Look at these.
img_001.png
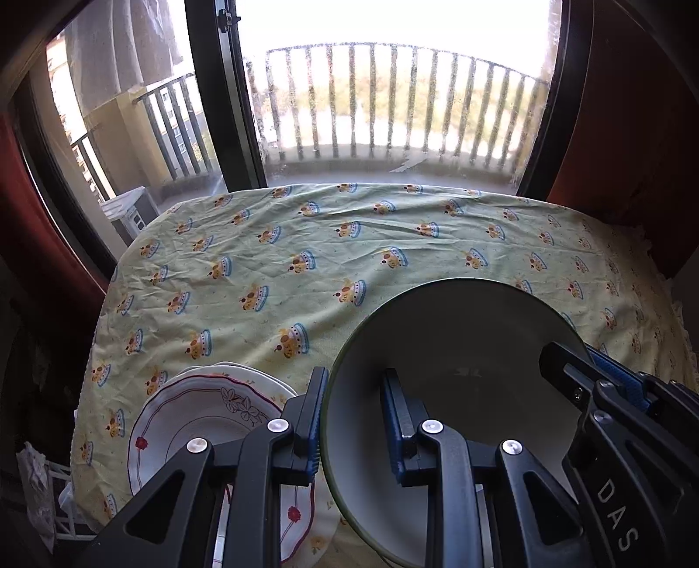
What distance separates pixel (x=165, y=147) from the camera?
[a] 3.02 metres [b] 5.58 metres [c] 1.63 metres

c

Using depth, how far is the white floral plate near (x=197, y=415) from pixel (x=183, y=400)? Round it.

0.02 metres.

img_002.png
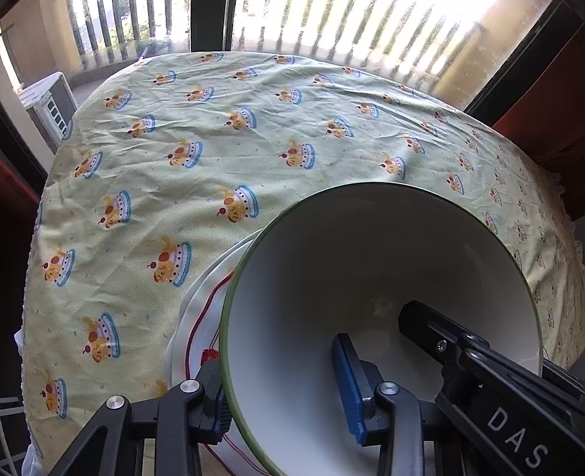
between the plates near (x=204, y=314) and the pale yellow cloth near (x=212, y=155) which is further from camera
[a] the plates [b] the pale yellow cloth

b

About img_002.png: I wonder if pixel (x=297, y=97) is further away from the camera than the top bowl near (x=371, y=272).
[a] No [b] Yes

b

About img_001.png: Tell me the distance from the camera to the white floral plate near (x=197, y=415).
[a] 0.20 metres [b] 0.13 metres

a

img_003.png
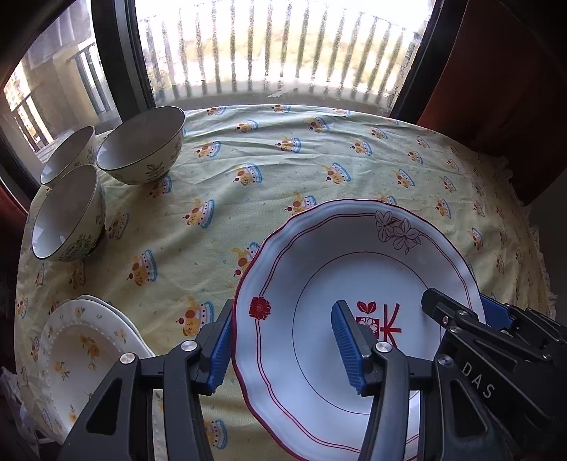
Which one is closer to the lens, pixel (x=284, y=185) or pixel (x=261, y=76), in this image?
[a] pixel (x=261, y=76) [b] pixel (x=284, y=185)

b

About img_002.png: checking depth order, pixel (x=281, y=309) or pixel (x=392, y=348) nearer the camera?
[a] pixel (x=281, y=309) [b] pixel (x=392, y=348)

a

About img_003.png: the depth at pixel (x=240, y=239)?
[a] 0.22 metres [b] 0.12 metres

a

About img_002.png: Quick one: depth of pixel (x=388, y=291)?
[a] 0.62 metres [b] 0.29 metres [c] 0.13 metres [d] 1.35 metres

c

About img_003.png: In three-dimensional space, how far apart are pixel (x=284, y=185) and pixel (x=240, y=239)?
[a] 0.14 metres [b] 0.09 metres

b

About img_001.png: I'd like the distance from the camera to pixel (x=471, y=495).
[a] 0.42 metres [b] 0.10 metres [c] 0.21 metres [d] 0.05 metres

d

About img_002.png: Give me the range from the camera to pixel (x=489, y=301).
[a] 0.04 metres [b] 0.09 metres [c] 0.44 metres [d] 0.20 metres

b

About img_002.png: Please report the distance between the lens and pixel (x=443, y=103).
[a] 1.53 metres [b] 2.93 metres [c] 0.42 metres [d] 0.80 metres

c

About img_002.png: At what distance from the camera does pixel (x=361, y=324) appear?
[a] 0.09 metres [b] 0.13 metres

b

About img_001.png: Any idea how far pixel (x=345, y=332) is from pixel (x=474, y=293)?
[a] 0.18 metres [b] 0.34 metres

a

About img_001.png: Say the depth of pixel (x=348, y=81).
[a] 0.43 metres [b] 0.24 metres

a

